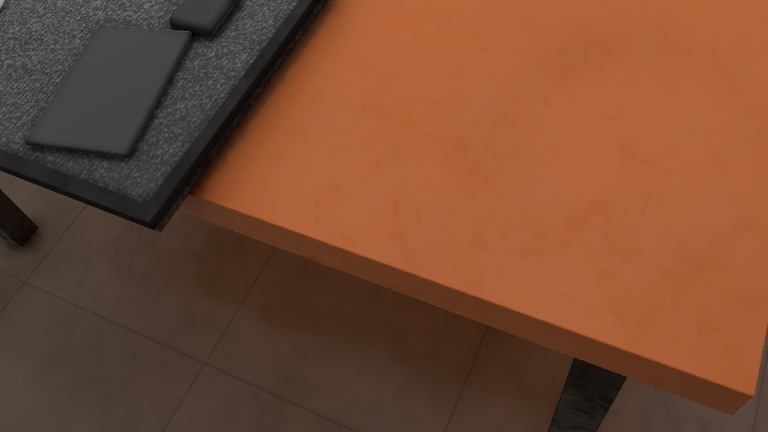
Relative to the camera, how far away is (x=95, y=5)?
0.818 m

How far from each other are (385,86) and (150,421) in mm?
933

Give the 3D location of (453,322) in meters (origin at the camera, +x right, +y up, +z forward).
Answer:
(0.141, -0.216, 1.372)

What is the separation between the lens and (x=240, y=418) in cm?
130.9

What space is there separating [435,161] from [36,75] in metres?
0.465

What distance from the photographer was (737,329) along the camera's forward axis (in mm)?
536

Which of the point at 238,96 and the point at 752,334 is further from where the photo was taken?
the point at 238,96

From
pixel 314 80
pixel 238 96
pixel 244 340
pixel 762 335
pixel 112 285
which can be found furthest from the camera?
pixel 112 285

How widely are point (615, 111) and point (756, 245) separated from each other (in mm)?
182

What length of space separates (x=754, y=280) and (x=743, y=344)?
0.060 meters

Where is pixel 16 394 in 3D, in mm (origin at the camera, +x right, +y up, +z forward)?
(-754, -366, 1386)

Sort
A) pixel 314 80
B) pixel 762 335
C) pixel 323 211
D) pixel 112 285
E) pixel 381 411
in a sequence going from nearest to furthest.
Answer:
1. pixel 762 335
2. pixel 323 211
3. pixel 314 80
4. pixel 381 411
5. pixel 112 285

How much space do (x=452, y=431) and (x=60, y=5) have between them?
37.10 inches

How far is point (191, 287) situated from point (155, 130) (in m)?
0.844

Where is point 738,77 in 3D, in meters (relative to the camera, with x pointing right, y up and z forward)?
(0.355, 0.139, 0.676)

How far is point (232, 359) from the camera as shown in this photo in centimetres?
137.8

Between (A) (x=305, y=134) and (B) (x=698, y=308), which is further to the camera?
(A) (x=305, y=134)

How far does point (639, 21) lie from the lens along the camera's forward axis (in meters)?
0.733

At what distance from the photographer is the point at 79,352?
142.3 cm

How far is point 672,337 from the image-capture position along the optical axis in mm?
538

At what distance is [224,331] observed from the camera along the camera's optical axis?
4.641 ft

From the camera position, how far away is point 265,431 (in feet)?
4.233
